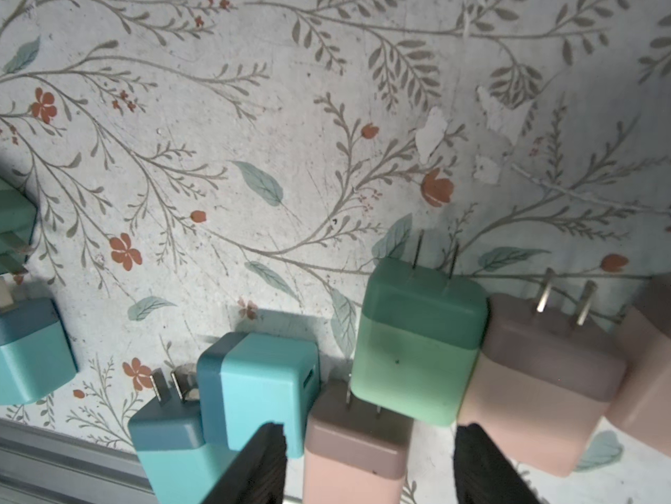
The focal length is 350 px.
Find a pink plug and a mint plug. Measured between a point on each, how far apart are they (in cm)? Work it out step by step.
Pink plug: pixel (355, 456), depth ≈ 13.5 cm
Mint plug: pixel (417, 346), depth ≈ 12.1 cm
Offset in the image plane ≈ 4.8 cm
Depth offset = 13.5 - 12.1 = 1.4 cm
Total distance = √(offset in the image plane² + depth offset²) = √(4.8² + 1.4²) = 5.0 cm
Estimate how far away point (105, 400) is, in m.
0.201
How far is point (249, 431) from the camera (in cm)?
14.6
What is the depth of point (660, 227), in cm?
11.9
